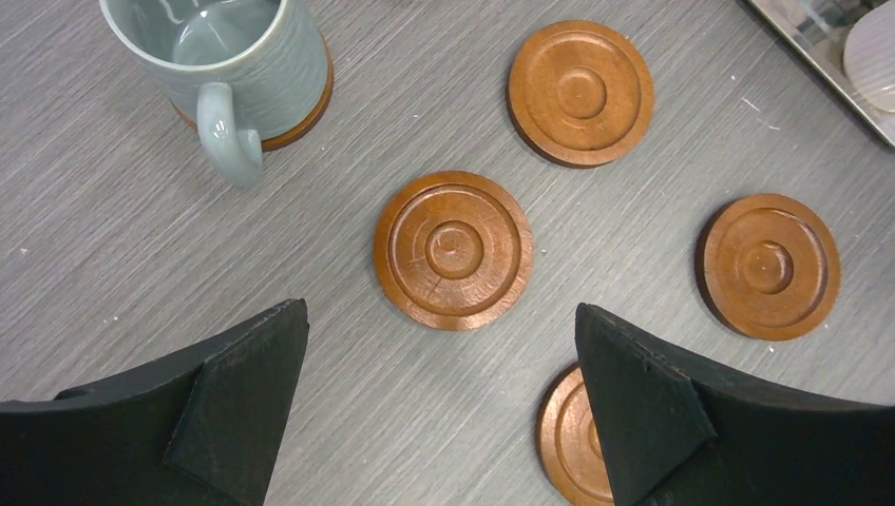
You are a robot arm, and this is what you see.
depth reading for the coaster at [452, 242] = 0.315 m
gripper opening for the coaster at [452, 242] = 0.108 m
